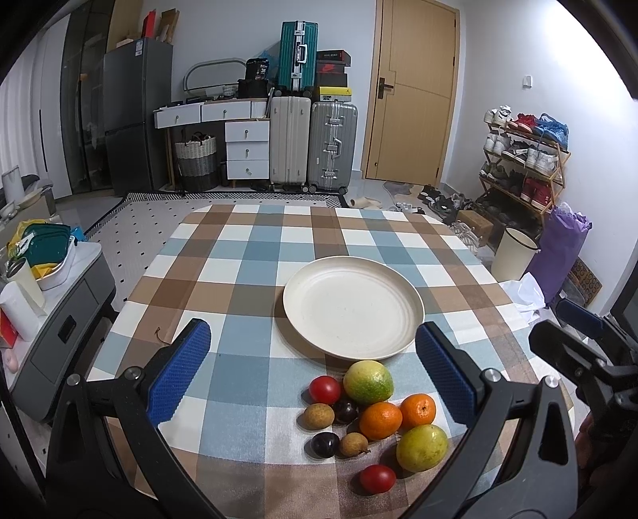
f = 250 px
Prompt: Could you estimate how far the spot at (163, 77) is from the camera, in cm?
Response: 151.2 centimetres.

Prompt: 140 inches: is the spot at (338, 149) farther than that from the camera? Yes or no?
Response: No.

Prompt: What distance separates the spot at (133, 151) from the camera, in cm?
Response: 158.3 centimetres.

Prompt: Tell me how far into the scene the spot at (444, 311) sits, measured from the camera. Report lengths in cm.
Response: 34.6 centimetres.

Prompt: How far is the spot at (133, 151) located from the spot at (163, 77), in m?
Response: 0.748 metres.

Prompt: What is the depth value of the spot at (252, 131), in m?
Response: 1.673 metres.

